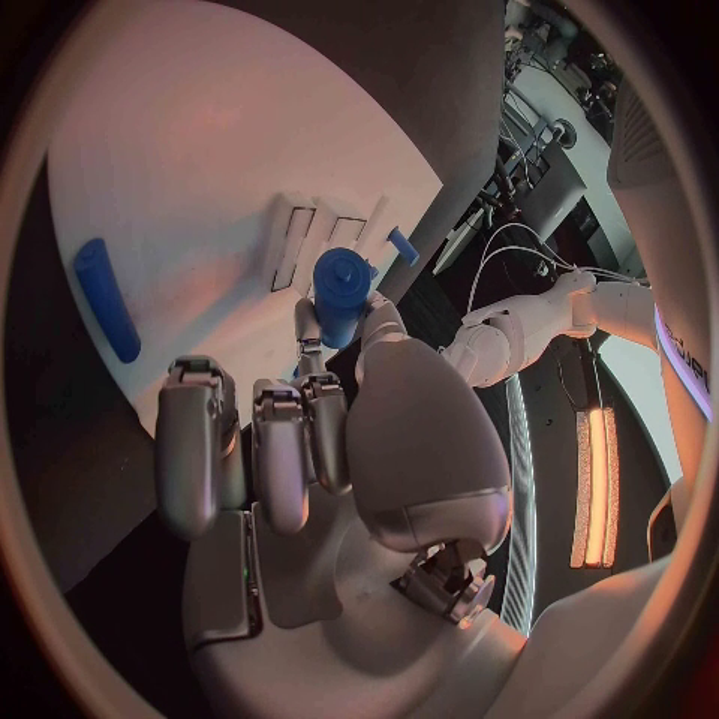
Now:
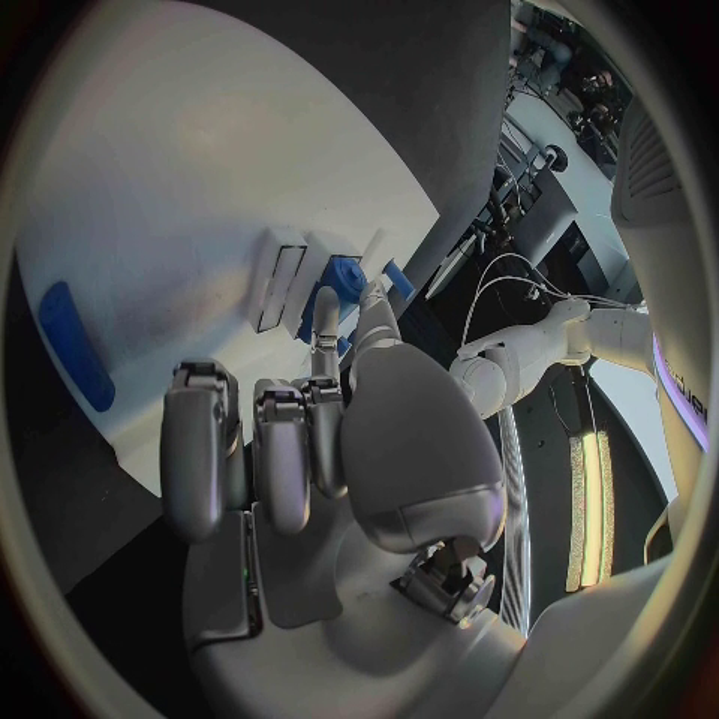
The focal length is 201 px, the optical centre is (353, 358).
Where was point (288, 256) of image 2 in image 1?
[299, 218]
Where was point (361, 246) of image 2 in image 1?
[367, 211]
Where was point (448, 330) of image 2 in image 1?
[455, 304]
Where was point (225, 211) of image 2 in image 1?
[244, 178]
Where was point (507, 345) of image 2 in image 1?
[511, 313]
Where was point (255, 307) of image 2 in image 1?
[269, 267]
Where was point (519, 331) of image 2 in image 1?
[524, 301]
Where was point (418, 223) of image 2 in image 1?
[422, 192]
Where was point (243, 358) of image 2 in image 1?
[258, 320]
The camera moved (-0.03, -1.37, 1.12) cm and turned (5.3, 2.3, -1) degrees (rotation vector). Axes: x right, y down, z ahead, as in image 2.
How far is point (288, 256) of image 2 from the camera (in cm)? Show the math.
Same point in image 1: (299, 218)
Lens distortion: too large to triangulate
Depth ≈ 9.9 cm
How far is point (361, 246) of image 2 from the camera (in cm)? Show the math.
Same point in image 1: (367, 211)
Lens distortion: too large to triangulate
Depth ≈ 17.2 cm
